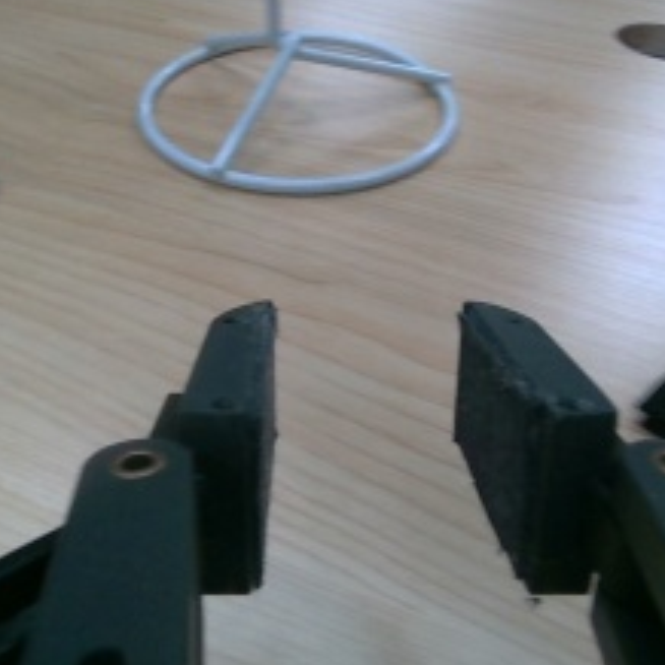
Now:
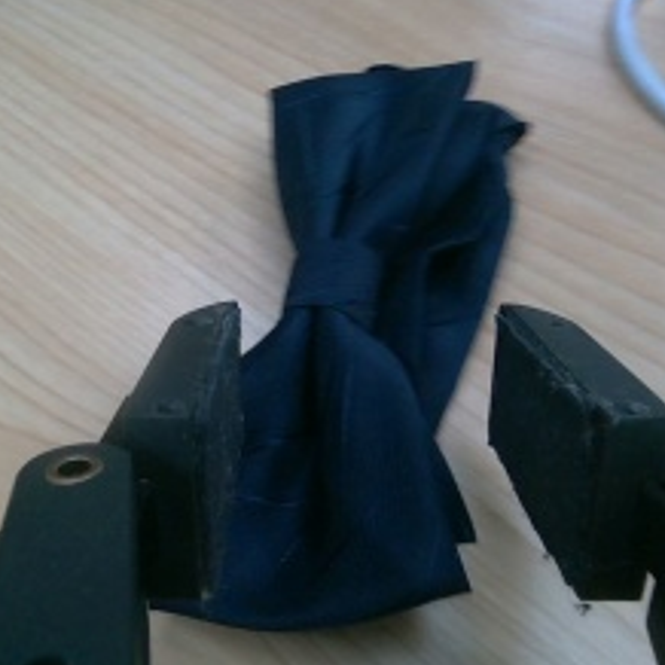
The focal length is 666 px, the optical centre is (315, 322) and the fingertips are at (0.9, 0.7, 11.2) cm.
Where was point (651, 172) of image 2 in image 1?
[143, 186]
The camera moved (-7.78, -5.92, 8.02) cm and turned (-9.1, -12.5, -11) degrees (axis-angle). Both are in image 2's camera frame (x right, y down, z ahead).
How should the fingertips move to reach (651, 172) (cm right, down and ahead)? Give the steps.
In image 1: (143, 186)
Lens distortion: small
Corrected for the turn = (143, 186) rotated by (9.1, 12.5, 11) degrees = (326, 59)
Disparity in x = 326 − 651 = -325 px
Pixels from centre = 326 − 315 = 11 px
Depth = (focal length × move right − pixels from centre × move ahead) ÷ disparity = (666 × (-7.78) − 11 × 8.02) ÷ (-325) = (-5181.48 − 88.22) ÷ (-325) = -5269.7 ÷ (-325) = 16.2 cm
Right of the camera = (x − centre x) × depth ÷ focal length = (651 − 315) × 16.2 ÷ 666 = 8.2 cm
Down from the camera = (y − centre y) × depth ÷ focal length = (172 − 322) × 16.2 ÷ 666 = -3.6 cm
From the fingertips = (right, down, depth) − fingertips = (8.2, -3.6, 16.2) − (0.9, 0.7, 11.2) = (7.3, -4.3, 5.0) cm
Between the fingers? no
